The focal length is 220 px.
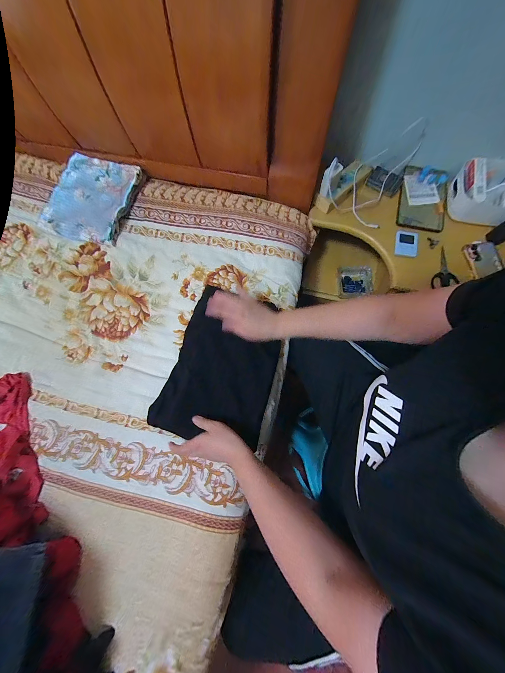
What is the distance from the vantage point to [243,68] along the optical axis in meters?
0.400

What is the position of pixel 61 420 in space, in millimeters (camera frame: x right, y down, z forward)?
(-424, 187, 493)

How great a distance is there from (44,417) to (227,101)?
2.540ft

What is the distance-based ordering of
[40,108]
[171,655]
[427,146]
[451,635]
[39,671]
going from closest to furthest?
[451,635] < [39,671] < [171,655] < [40,108] < [427,146]

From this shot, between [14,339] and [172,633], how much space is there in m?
0.698

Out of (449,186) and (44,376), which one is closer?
(44,376)

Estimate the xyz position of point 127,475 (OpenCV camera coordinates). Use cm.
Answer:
(-25.4, 28.2, 45.3)

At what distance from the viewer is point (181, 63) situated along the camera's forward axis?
1.396 ft

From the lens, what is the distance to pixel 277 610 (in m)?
0.417

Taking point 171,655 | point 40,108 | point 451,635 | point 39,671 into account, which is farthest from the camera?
point 40,108

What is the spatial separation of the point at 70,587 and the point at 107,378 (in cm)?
37.5

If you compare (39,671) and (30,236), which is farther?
(30,236)

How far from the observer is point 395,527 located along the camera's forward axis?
19.7 cm

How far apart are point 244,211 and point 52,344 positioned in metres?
0.582

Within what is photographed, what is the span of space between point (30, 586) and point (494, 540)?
0.641 metres

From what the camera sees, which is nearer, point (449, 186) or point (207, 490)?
point (207, 490)

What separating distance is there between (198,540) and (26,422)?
451 mm

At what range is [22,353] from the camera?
1.769 feet

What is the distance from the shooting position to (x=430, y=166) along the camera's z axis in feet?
2.164

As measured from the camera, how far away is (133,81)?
462mm

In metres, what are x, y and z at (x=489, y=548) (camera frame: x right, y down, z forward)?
(0.157, 0.140, 0.147)

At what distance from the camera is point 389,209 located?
67.9 centimetres

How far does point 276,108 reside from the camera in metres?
0.435
